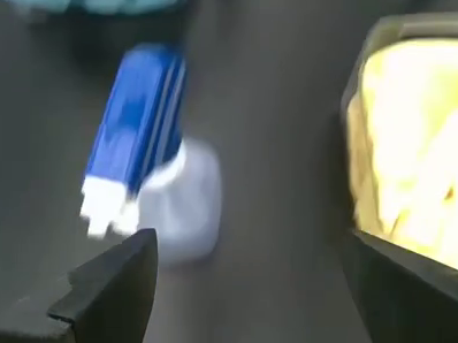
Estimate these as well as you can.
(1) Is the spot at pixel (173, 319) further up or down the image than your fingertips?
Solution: down
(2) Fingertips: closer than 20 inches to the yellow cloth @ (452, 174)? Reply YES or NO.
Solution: YES
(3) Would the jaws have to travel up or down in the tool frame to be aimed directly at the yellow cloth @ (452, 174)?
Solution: down
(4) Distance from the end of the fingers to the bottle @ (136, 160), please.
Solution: 0.064 meters
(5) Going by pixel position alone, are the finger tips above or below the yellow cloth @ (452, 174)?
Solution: below
